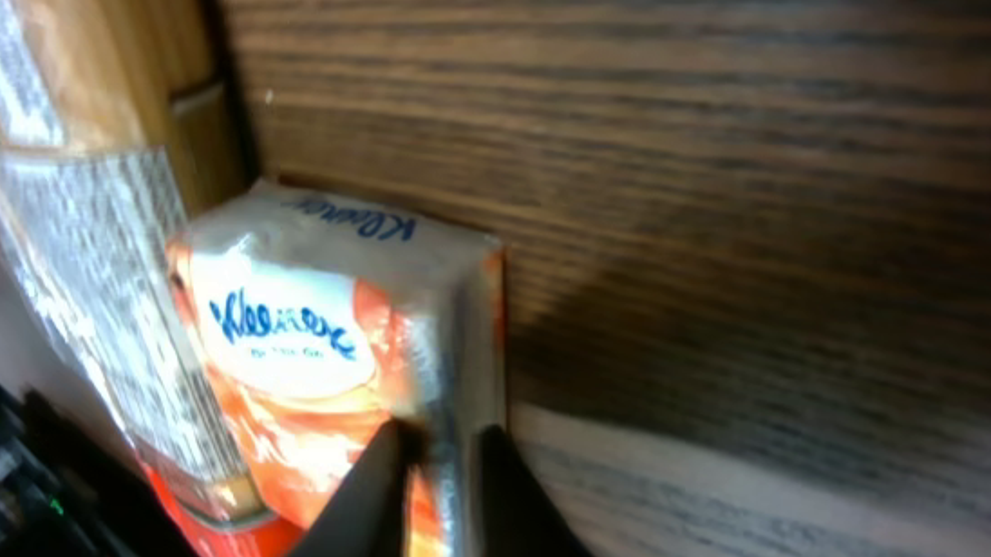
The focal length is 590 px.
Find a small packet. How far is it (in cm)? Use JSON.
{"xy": [339, 292], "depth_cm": 8.2}
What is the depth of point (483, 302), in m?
0.087
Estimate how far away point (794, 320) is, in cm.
6.6
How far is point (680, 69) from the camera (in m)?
0.061
